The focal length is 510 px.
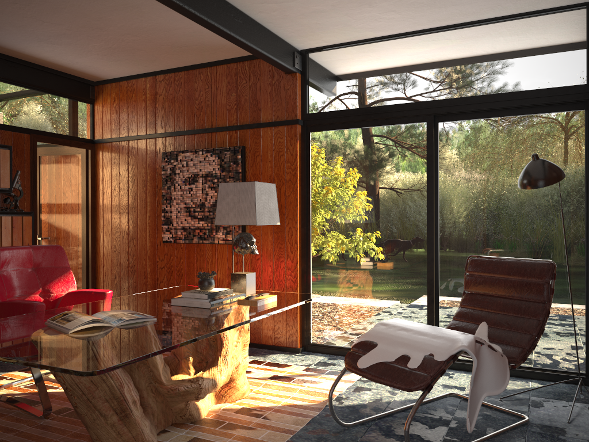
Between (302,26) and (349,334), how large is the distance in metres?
2.45

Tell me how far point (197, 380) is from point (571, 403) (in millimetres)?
2257

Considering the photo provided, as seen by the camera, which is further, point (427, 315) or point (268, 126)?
point (268, 126)

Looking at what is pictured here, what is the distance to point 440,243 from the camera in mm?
3914

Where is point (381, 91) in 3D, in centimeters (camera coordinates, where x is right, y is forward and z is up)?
(69, 407, 103)

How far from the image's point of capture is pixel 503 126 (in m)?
3.71

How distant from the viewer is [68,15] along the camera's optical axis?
3.61 meters

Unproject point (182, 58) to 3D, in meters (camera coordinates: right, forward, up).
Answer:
(-1.00, 4.58, 1.46)

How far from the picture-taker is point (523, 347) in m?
2.82

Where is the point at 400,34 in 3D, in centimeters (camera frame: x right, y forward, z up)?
(83, 398, 146)

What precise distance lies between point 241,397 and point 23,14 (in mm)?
3032

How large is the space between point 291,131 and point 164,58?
137 centimetres

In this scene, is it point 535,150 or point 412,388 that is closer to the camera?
point 412,388

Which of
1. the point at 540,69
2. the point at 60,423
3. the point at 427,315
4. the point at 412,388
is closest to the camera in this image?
the point at 412,388

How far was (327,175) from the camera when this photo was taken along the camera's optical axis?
4.27 meters

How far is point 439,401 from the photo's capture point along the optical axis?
10.3 ft

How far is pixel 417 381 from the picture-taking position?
2.32 m

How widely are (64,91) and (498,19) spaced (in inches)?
156

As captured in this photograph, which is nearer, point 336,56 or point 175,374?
point 175,374

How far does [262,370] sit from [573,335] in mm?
2207

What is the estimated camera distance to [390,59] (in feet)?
13.2

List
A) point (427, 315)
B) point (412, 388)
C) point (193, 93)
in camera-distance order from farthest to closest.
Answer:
point (193, 93), point (427, 315), point (412, 388)

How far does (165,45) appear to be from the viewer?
4.24 meters
